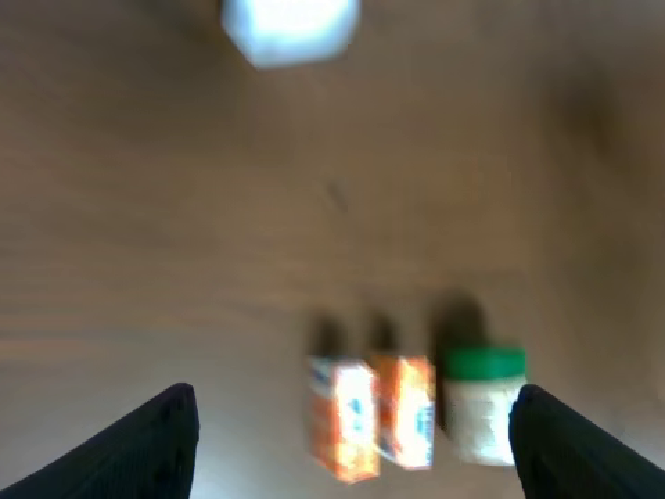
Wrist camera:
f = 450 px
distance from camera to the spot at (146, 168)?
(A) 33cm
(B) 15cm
(A)

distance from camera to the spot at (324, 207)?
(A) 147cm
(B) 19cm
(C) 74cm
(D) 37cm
(D)

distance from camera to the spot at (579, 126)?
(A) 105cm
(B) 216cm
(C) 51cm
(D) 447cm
(C)

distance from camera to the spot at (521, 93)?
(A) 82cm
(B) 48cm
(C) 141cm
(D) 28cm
(B)

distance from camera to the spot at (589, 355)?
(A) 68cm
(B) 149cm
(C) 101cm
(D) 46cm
(D)

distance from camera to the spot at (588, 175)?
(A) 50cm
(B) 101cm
(A)

